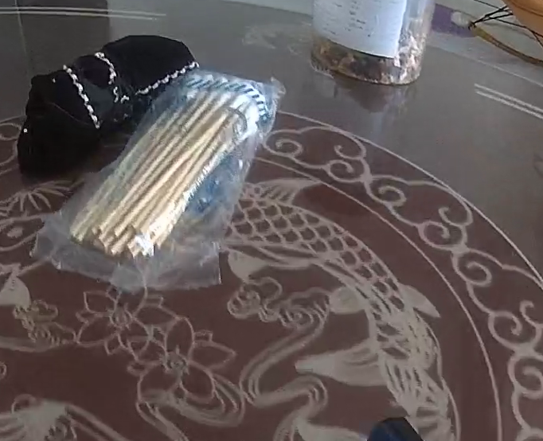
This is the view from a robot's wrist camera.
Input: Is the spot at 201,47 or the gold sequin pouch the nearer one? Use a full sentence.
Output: I don't see a gold sequin pouch.
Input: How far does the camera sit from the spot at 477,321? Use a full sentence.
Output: Measured from the camera, the spot at 477,321 is 18.4cm away.
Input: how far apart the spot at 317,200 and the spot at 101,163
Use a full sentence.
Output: The spot at 101,163 lies at a distance from the spot at 317,200 of about 10.4cm.
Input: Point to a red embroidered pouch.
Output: The camera can't see the red embroidered pouch from here.
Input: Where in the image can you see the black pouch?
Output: 100,105
